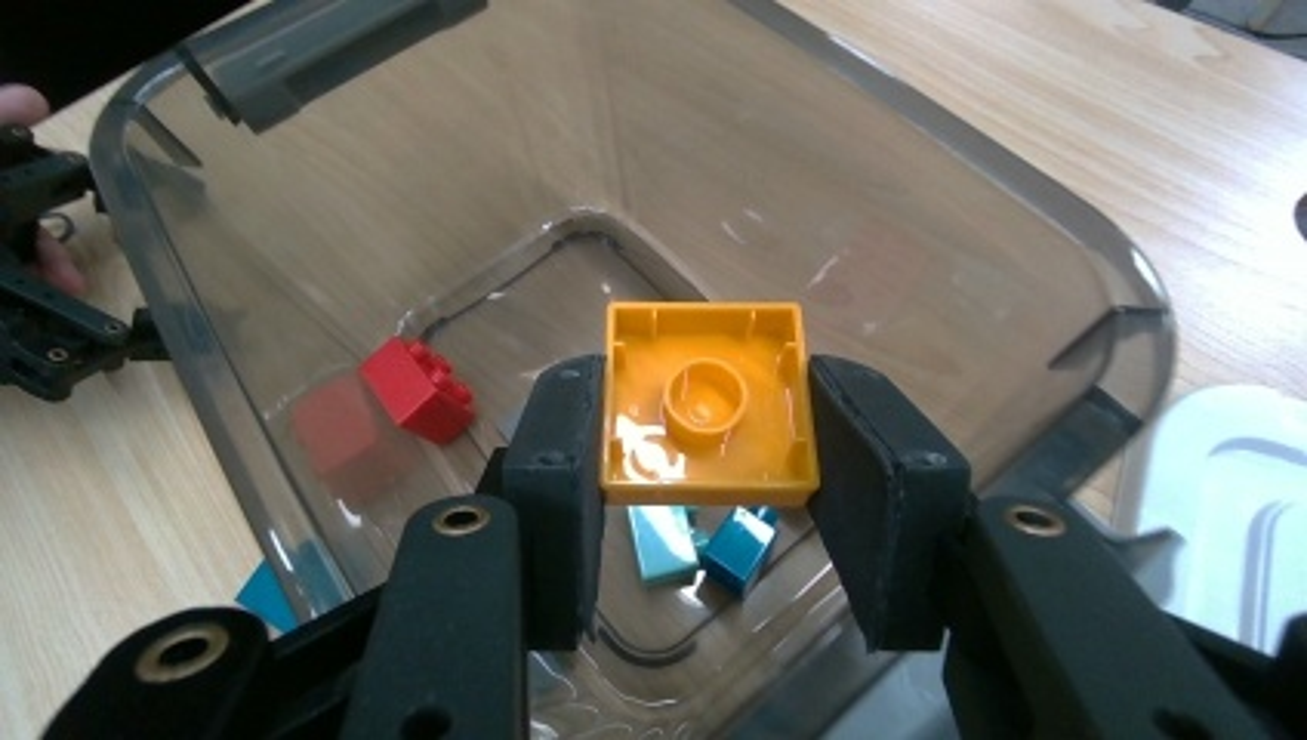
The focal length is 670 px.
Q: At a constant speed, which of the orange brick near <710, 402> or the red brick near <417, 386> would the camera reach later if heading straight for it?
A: The red brick
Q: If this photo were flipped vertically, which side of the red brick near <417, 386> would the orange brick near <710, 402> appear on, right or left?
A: Right
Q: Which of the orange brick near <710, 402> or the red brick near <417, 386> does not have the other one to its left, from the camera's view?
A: The red brick
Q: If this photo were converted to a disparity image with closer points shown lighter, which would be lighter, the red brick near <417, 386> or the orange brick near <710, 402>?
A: The orange brick
